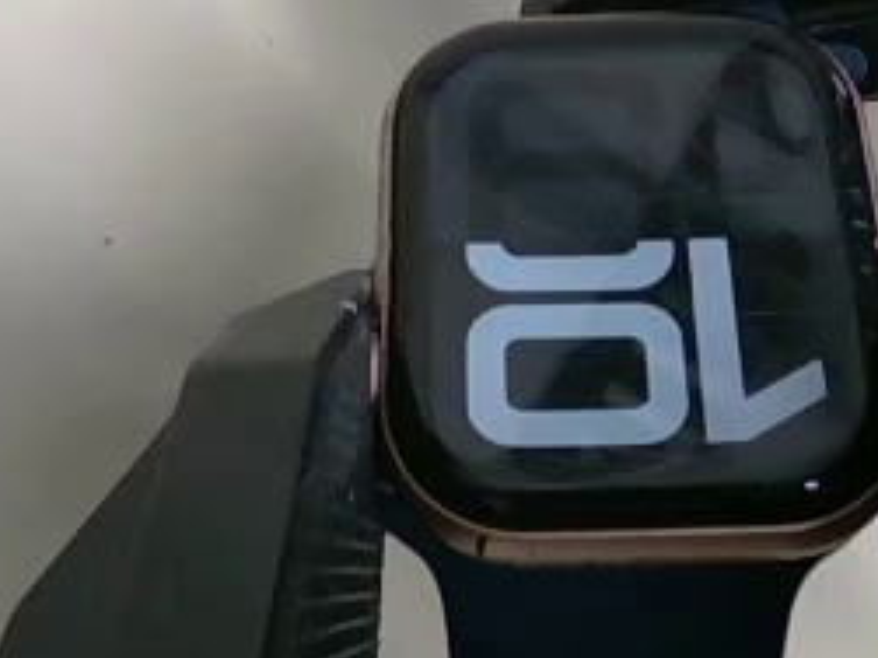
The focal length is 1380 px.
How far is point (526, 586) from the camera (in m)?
0.09
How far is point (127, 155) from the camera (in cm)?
14.8
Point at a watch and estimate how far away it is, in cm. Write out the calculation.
Pixel: (638, 323)
Endpoints: (396, 529), (872, 516)
Apparent size = √((872 - 396)² + (529 - 516)²) = 476 px
True size ≈ 3.1 cm
Distance from the camera = focal length × true size / apparent size = 1380 × 3.1 / 476 = 9.0 cm
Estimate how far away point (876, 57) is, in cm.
10.6
